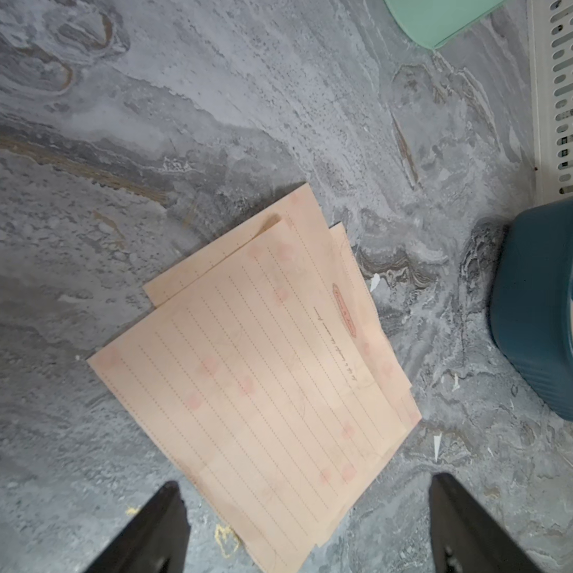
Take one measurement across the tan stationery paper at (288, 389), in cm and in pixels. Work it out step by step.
True size ≈ 11.1 cm
Opposite edges: (186, 474), (354, 336)
Apparent size = √((354 - 186)² + (474 - 336)²) = 217 px
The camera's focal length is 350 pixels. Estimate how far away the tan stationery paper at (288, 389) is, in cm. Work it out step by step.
Depth = focal length × true size / apparent size = 350 × 11.1 / 217 = 17.9 cm
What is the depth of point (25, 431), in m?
0.122
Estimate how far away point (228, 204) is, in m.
0.169
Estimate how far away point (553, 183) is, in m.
0.362
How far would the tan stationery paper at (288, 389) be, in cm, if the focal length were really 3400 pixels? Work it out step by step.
Depth = focal length × true size / apparent size = 3400 × 11.1 / 217 = 173.9 cm
